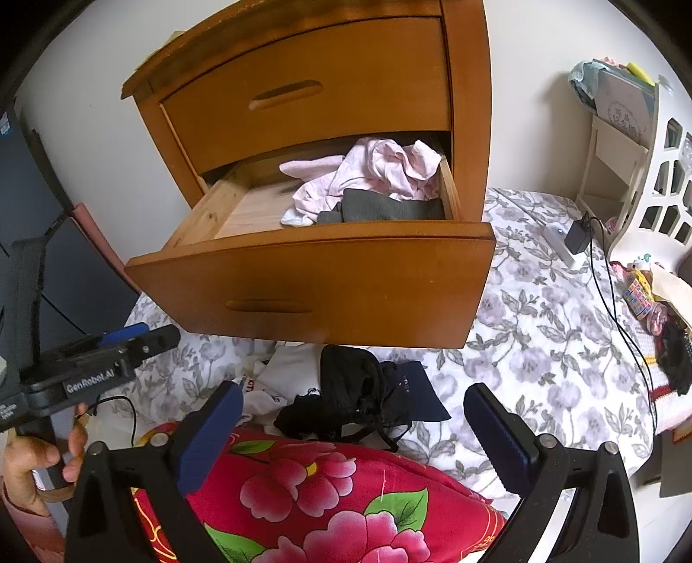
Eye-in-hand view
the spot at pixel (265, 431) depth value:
31.5 centimetres
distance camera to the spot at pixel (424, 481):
17.5 centimetres
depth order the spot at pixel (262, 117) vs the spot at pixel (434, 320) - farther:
the spot at pixel (262, 117)
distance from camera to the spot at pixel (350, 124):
27.0 centimetres
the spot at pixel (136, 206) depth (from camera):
87.7 centimetres
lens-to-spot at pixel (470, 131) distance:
24.0 centimetres
